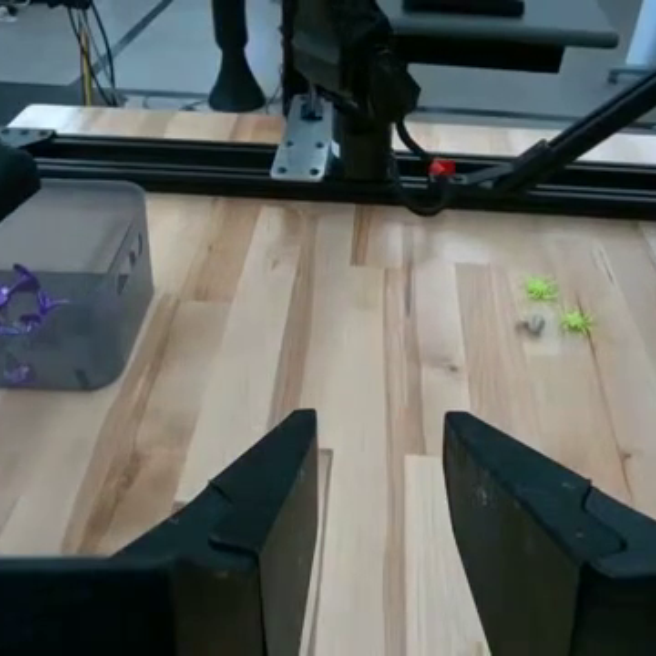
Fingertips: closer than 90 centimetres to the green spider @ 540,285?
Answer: Yep
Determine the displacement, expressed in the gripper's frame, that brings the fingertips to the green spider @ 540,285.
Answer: Right 15.8 centimetres; down 7.0 centimetres; forward 36.2 centimetres
